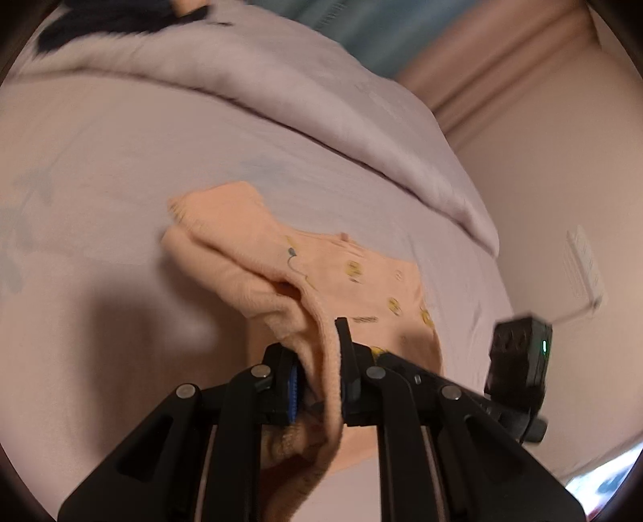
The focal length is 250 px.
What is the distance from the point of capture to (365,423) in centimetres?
6.5

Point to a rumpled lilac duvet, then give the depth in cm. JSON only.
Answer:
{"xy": [281, 80], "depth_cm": 26.6}

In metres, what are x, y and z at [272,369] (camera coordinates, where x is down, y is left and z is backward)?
(0.039, 0.017, -0.078)

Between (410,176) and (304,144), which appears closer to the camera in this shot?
(304,144)

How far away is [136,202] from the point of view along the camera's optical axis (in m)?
0.157

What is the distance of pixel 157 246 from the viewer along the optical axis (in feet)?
0.520

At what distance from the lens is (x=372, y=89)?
56.3 centimetres

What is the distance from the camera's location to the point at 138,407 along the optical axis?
4.19 inches

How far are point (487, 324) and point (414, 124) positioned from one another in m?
0.587

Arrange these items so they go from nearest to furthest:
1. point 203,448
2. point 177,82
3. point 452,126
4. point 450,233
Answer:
point 203,448 → point 177,82 → point 450,233 → point 452,126

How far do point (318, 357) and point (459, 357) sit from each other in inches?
13.91

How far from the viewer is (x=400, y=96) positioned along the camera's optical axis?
27.79 inches

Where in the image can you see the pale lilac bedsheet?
(101, 169)

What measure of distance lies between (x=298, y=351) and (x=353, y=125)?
34.2cm

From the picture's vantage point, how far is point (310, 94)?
289 millimetres

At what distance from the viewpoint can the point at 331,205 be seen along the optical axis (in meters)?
0.301

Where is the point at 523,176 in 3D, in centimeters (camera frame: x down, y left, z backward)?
(-42.0, -102.1, -86.8)

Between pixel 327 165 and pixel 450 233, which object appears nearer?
pixel 327 165

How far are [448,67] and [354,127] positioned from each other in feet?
3.246
